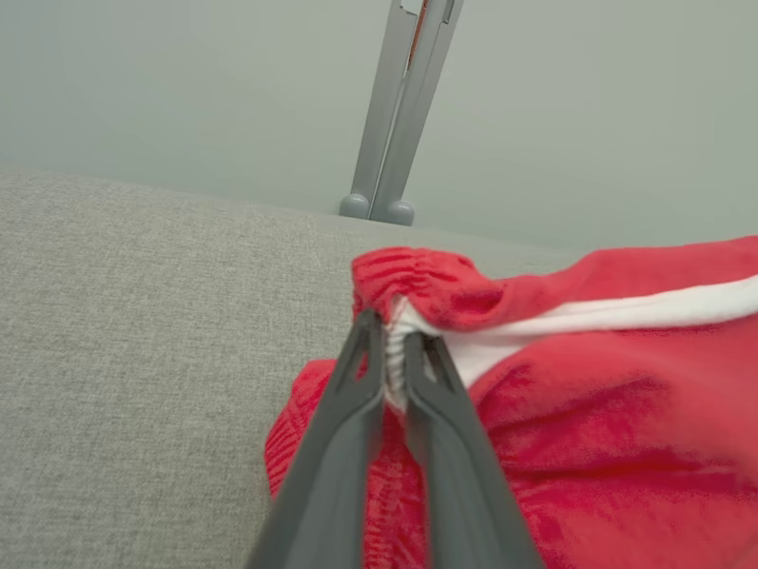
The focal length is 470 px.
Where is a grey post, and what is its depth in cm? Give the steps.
Location: (403, 96)
Endpoints: (372, 85), (432, 100)
Size in pixels = √((432 − 372)² + (100 − 85)²) = 62 px
Physical size ≈ 7.5 cm
Depth = focal length × physical size / size in pixels = 470 × 7.5 / 62 = 56.9 cm
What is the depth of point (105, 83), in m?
0.518
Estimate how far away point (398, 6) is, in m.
0.501
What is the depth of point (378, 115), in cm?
57.4
